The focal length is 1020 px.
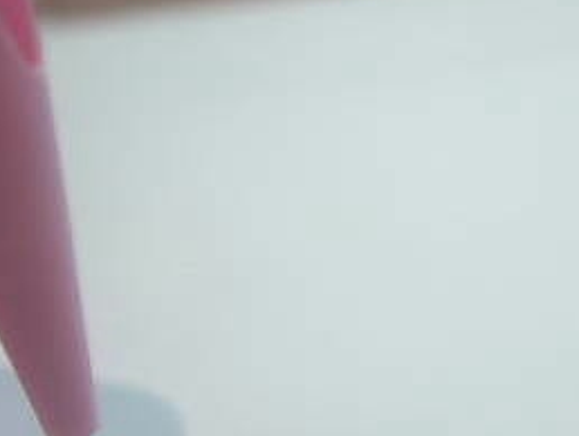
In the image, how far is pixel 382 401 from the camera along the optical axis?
0.33 metres

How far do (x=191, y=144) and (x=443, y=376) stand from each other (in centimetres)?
19.4

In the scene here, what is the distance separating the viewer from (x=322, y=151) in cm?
46.0

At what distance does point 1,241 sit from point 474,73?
0.32 meters

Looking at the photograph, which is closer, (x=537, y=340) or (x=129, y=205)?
(x=537, y=340)

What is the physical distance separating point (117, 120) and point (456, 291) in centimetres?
21.5

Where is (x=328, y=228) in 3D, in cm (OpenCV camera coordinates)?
(1.6, 0.4, 41.3)

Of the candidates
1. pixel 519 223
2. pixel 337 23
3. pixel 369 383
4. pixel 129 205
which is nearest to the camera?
pixel 369 383

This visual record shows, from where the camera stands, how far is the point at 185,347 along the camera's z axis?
368mm

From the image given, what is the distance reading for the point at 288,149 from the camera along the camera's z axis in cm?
46.6

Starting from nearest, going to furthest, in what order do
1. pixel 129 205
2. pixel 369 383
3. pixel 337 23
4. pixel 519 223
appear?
pixel 369 383, pixel 519 223, pixel 129 205, pixel 337 23

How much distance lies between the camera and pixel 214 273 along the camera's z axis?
399mm

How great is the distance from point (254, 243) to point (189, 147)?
0.09m

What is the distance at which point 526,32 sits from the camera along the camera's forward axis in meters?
0.53

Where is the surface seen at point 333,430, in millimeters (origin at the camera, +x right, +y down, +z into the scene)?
(14, 65, 326)

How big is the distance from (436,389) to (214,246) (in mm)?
121

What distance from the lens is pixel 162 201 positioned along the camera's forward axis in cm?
44.6

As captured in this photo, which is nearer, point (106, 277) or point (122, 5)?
point (106, 277)

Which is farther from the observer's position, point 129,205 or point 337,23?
point 337,23

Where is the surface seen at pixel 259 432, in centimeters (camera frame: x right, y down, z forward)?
(-0.9, 6.6, 33.0)

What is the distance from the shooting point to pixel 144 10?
0.62m

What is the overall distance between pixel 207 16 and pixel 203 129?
0.13m

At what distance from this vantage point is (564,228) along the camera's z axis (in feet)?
1.28
